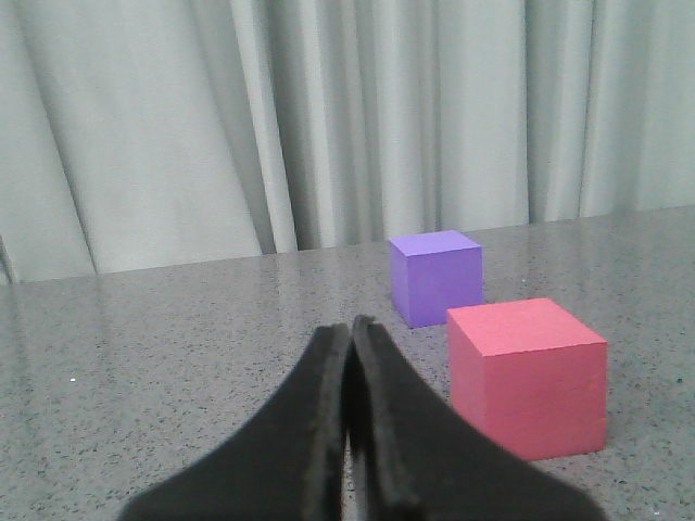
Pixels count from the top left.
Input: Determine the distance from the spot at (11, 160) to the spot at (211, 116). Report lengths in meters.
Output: My estimate is 0.225 meters.
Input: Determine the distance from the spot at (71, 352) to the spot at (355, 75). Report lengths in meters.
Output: My estimate is 0.435 meters.
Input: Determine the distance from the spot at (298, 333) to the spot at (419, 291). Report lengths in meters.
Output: My estimate is 0.103 meters.
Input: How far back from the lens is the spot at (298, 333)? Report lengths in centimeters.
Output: Maybe 42.7 centimeters.
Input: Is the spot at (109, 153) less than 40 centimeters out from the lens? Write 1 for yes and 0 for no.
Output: 0
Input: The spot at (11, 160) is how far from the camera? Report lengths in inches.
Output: Estimated at 23.7 inches.
